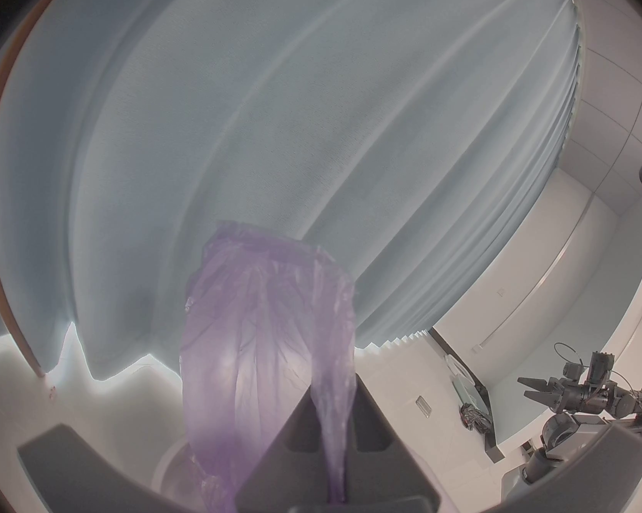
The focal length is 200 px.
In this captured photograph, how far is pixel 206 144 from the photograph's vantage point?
0.188 metres

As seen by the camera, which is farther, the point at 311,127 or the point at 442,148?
the point at 442,148

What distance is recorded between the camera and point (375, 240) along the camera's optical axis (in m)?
0.329

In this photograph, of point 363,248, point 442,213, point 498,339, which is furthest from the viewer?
point 498,339

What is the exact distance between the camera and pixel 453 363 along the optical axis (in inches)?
60.96

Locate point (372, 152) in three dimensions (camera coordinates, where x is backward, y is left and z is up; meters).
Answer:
(-0.305, -0.084, 0.175)

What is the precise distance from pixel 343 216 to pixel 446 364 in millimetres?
2037

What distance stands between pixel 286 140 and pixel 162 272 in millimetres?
231

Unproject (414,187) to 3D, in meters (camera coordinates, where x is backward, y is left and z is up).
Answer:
(-0.303, -0.154, 0.117)

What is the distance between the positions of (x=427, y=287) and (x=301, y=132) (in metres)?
0.846

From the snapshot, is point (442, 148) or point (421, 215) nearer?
point (442, 148)

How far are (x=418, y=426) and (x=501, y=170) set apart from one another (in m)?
1.134

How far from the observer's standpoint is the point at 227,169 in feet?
0.654

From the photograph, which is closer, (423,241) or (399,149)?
(399,149)

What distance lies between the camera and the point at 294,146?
0.187 metres

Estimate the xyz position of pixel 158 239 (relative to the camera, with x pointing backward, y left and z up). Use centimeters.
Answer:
(-20.9, 20.3, 2.4)

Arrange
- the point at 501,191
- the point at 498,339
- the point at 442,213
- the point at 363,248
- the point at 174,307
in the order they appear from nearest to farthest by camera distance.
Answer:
the point at 174,307, the point at 363,248, the point at 442,213, the point at 501,191, the point at 498,339

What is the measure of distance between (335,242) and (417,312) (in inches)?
36.84

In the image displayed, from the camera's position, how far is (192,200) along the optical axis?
0.684ft

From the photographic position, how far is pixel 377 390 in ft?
2.560

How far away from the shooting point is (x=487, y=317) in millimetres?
1682

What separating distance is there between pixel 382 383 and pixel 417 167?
0.966 meters

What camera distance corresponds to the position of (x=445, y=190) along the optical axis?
0.429 metres
